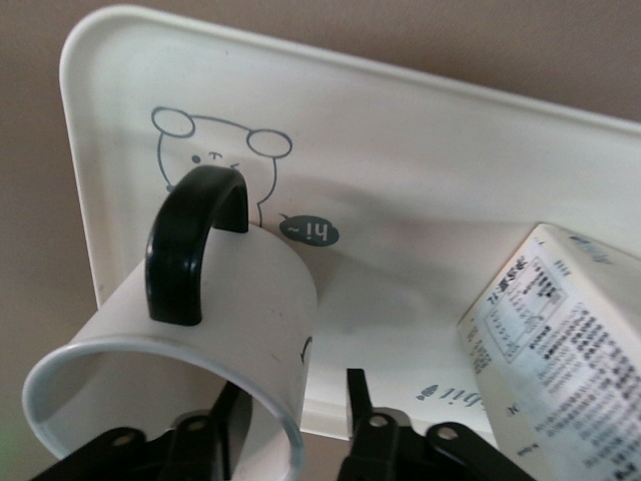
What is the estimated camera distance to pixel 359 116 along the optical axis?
0.504ft

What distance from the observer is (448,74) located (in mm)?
145

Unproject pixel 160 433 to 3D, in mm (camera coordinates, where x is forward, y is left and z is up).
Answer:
(173, 73, -85)

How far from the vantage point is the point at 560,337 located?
0.461 feet

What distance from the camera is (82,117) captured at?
0.517 ft

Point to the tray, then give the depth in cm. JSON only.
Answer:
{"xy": [421, 150], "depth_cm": 15.9}

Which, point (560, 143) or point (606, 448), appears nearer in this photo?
point (606, 448)

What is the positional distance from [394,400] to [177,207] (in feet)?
0.617

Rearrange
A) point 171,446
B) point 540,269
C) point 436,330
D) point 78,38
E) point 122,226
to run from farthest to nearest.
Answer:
point 436,330
point 122,226
point 540,269
point 78,38
point 171,446

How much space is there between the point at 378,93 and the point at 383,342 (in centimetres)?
13.1

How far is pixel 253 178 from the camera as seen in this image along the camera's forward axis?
0.561 feet

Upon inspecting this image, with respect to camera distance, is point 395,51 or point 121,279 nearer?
point 395,51

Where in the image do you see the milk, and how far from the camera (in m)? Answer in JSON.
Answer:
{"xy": [560, 351], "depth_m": 0.139}

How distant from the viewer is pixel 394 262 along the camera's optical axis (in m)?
0.188

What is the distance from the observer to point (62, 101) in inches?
6.39

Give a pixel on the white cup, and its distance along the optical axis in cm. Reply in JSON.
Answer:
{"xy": [240, 301], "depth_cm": 13.3}

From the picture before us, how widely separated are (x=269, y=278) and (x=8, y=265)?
163 millimetres

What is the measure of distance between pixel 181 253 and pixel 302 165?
7.5 centimetres

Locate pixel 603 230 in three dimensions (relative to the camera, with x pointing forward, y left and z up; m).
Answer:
(0.170, -0.124, 0.006)

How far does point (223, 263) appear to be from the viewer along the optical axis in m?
0.147
